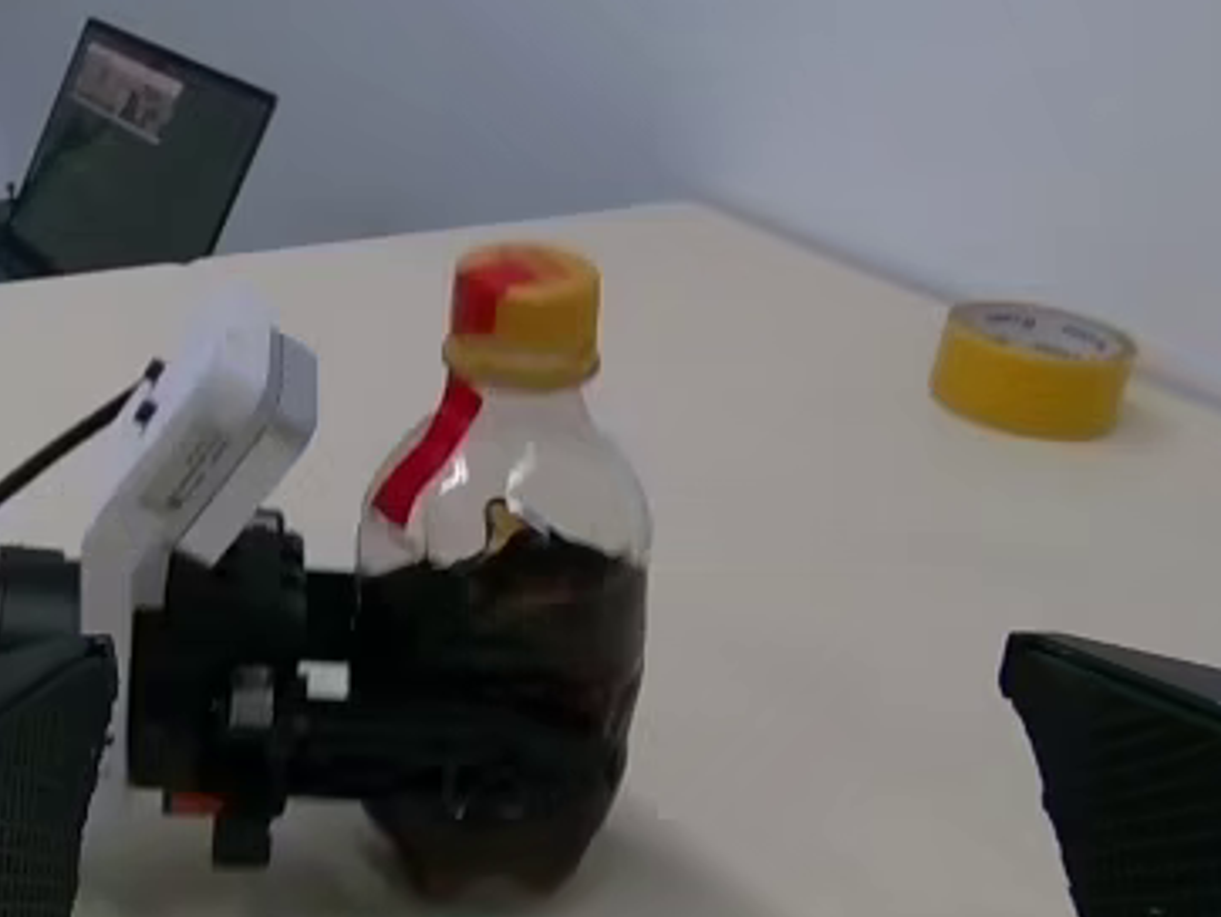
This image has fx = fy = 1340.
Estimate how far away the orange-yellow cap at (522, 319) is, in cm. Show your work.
Real span ≈ 3.0 cm
Opposite edges: (522, 244), (522, 389)
Apparent span = 389 − 244 = 145 px
Depth = focal length × real span ÷ apparent span = 1340 × 3.0 ÷ 145 = 27.7 cm
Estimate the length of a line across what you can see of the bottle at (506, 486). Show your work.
Real span ≈ 14.3 cm
Opposite edges: (486, 880), (519, 244)
Apparent span = √((519 − 486)² + (880 − 244)²) = 637 px
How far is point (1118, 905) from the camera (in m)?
0.09
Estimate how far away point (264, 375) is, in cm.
24.5
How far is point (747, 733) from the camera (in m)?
0.39
